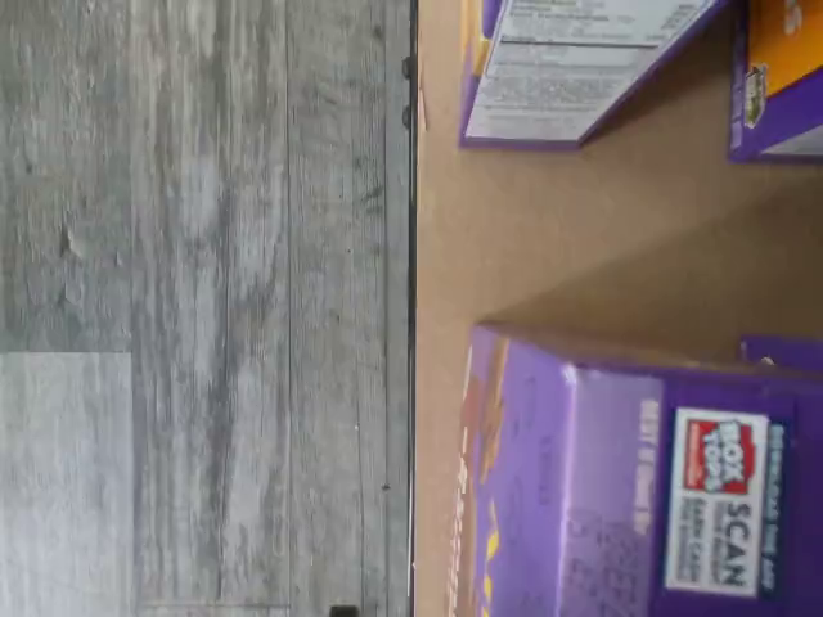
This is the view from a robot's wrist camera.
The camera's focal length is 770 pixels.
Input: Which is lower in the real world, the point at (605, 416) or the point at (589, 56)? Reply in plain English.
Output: Of the point at (605, 416) and the point at (589, 56), the point at (589, 56) is lower.
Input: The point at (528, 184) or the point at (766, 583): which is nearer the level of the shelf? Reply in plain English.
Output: The one that's lower is the point at (528, 184).
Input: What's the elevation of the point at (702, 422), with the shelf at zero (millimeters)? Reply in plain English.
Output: The point at (702, 422) is 201 millimeters above the shelf.
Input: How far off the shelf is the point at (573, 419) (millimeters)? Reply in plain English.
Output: Measured up from the shelf, the point at (573, 419) is at 199 millimeters.
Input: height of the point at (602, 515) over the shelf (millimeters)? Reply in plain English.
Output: Relative to the shelf, the height of the point at (602, 515) is 201 millimeters.
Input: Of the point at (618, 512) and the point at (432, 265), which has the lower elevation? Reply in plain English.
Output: Of the point at (618, 512) and the point at (432, 265), the point at (432, 265) is lower.
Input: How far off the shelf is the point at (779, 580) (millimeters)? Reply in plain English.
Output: The point at (779, 580) is 202 millimeters above the shelf.
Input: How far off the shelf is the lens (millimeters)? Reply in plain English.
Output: The lens's height over the shelf is 307 millimeters.
